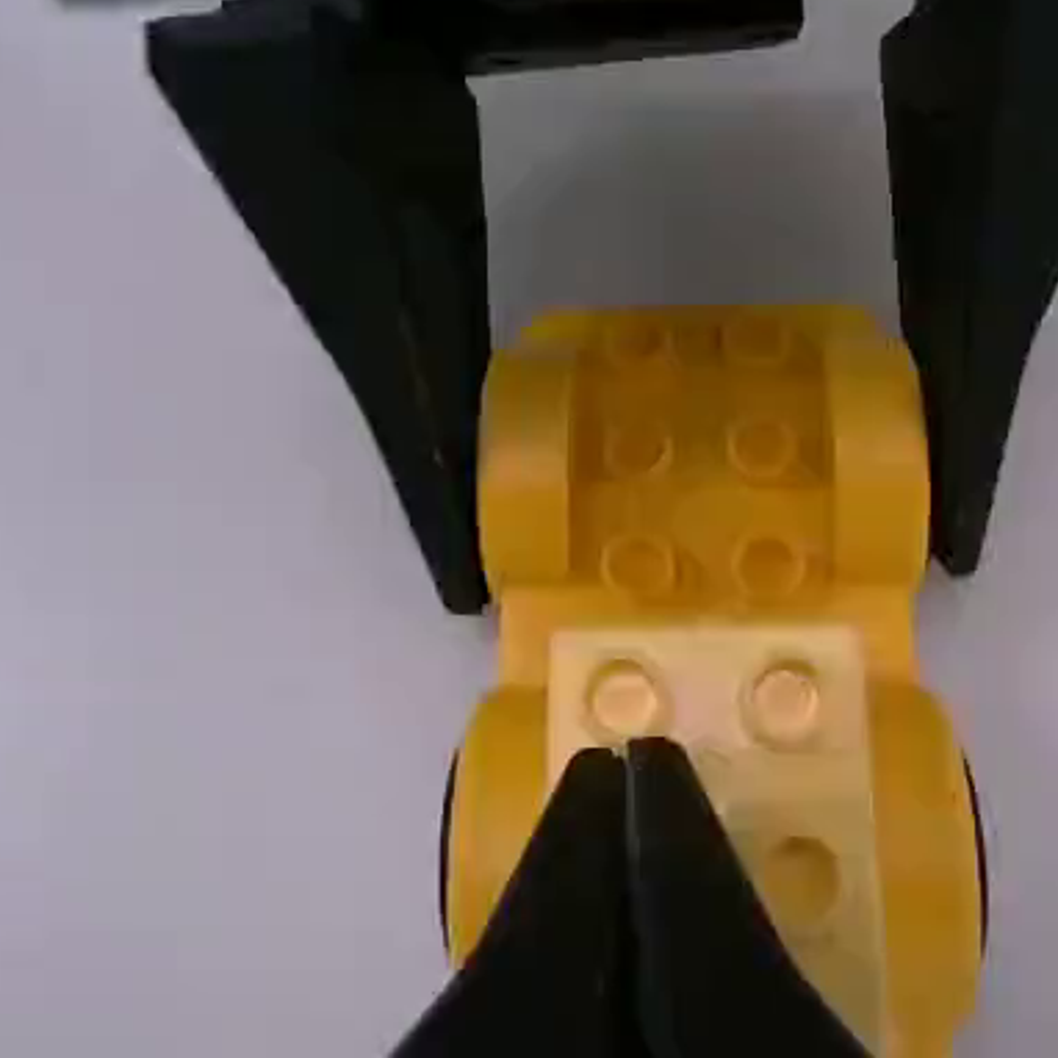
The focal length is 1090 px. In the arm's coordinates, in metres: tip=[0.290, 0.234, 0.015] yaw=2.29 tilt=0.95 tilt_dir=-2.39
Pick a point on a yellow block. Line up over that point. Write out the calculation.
Yellow block: at (704, 477)
Spot straight below the gripper: (654, 867)
Offset right in the image ~ 0.008 m
Offset up in the image ~ 0.044 m
Image right, in the arm's axes = (cos(yaw), sin(yaw)) = (cos(2.29), sin(2.29)) = (-0.659, 0.752)
Image up, in the arm's axes = (-sin(yaw), cos(yaw)) = (-0.752, -0.659)
Move = offset right * image right + offset up * image up = 0.008 * (-0.659, 0.752) + 0.044 * (-0.752, -0.659) = (-0.038, -0.023) m
Goal = tip + move = (0.290, 0.234) + (-0.038, -0.023) = (0.252, 0.211) m
Distance to move = sqrt((-0.038)**2 + (-0.023)**2) = 0.044 m
Already lined up (within 0.02 m)? 0.044 >= 0.02, so no
